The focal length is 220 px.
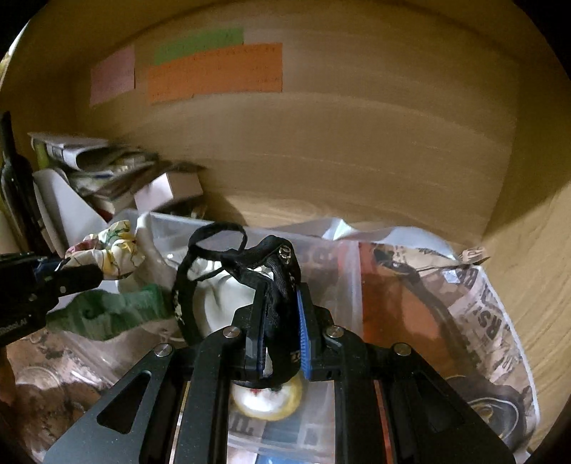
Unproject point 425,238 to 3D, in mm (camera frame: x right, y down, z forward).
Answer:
(200, 2, 255)

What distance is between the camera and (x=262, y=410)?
0.104 meters

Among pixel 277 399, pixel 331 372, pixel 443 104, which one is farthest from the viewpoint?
pixel 443 104

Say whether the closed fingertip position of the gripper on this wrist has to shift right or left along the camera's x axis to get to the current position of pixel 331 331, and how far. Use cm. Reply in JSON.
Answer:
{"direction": "right", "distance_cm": 1.9}

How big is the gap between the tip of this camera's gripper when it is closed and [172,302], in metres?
0.080

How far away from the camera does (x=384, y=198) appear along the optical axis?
9.78 inches

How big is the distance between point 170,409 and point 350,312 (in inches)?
4.37

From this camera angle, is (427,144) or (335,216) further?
(335,216)

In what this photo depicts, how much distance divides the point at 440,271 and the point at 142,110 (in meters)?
0.514

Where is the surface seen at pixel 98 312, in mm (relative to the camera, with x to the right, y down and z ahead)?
(-119, 50, 102)

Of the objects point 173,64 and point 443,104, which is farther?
point 173,64

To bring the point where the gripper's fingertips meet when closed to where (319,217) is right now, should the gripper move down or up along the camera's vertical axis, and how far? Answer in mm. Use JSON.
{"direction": "up", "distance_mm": 62}

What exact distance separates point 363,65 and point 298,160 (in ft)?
0.457

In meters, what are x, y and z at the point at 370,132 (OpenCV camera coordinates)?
(0.100, -0.115, 0.209)

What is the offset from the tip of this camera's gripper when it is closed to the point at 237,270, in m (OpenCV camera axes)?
(-0.029, -0.015, 0.011)

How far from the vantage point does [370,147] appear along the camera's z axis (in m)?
0.219

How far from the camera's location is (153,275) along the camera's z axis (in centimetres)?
15.0

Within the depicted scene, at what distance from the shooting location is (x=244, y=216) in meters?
0.316

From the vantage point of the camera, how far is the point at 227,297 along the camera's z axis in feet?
0.461

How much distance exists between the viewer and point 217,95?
22.3cm

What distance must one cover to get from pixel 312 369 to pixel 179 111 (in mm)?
316

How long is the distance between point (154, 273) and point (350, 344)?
148 millimetres

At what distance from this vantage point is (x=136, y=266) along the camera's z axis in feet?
0.465

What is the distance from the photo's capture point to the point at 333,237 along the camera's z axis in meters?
0.286

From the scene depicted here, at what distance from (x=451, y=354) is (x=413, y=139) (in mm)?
238

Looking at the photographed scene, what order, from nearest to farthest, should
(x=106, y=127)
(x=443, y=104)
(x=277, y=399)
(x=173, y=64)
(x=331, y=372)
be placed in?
1. (x=331, y=372)
2. (x=277, y=399)
3. (x=443, y=104)
4. (x=173, y=64)
5. (x=106, y=127)

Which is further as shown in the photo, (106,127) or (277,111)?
(106,127)
